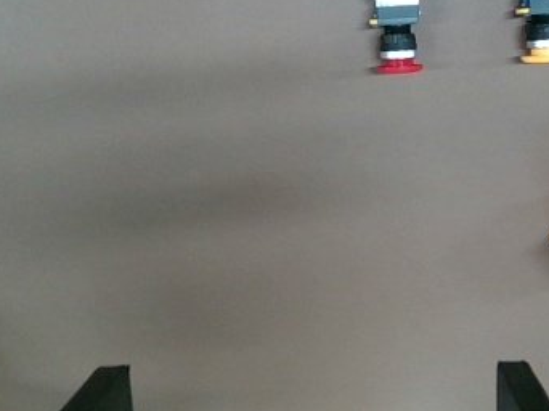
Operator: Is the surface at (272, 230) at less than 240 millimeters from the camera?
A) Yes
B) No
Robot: B) No
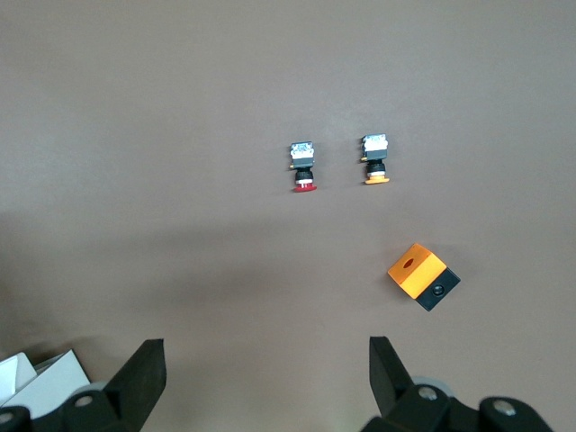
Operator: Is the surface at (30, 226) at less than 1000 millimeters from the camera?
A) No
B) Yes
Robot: B) Yes
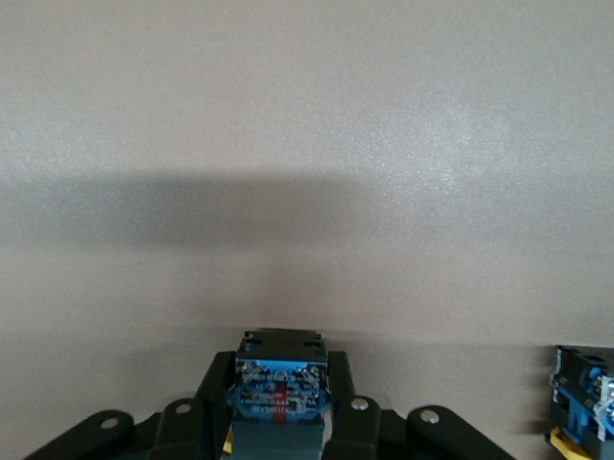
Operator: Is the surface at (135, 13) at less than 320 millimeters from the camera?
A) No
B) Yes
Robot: B) Yes
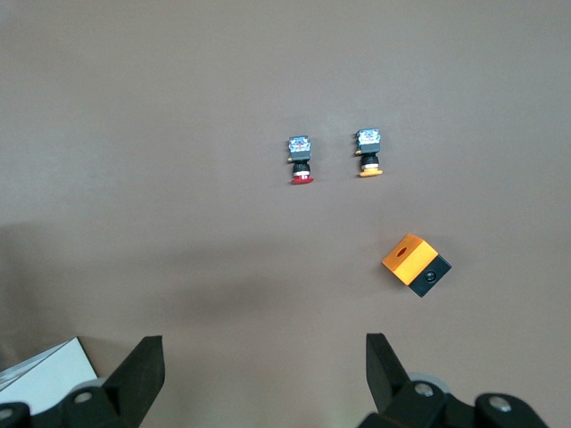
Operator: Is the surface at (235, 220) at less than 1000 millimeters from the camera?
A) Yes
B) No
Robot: A) Yes
